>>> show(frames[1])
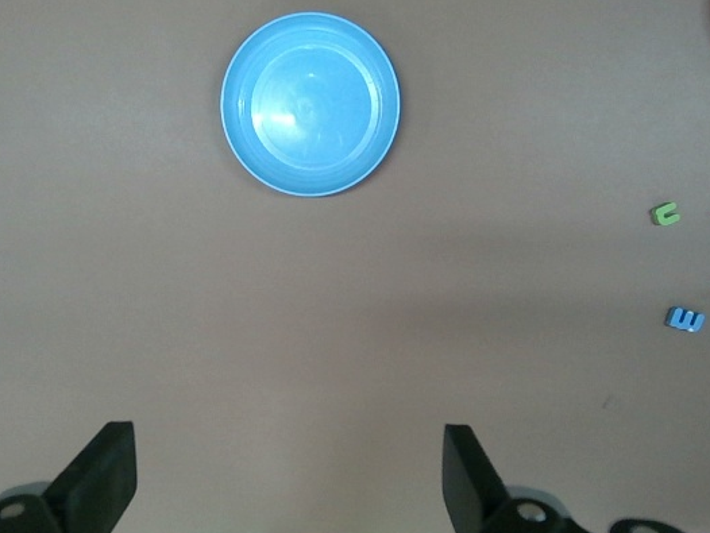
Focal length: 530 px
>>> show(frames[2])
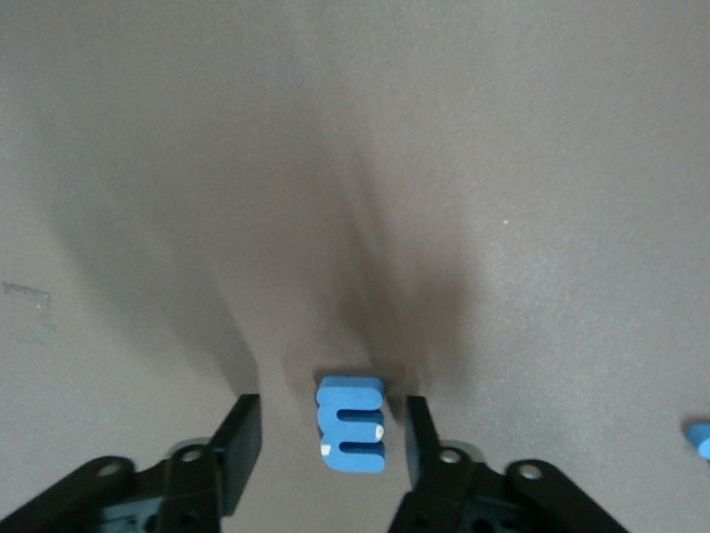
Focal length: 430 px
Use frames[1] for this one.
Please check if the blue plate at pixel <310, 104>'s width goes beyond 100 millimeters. yep
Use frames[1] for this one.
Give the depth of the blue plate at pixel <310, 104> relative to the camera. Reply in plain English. The blue plate at pixel <310, 104> is at a depth of 598 millimeters.
